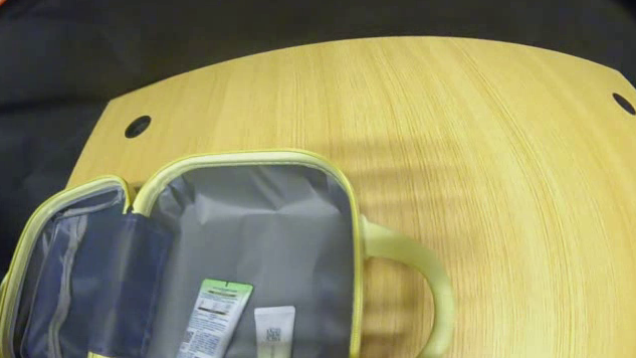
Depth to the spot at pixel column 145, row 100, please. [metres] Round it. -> The depth is 0.53 meters.
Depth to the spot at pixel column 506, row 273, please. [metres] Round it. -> The depth is 0.26 meters.
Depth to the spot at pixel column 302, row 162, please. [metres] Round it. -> The depth is 0.28 meters.
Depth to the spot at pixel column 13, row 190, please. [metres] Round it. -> The depth is 0.55 meters.
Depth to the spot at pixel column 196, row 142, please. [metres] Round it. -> The depth is 0.43 meters.
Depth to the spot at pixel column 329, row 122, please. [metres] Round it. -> The depth is 0.40 meters.
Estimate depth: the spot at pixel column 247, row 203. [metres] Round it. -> Its depth is about 0.33 meters.
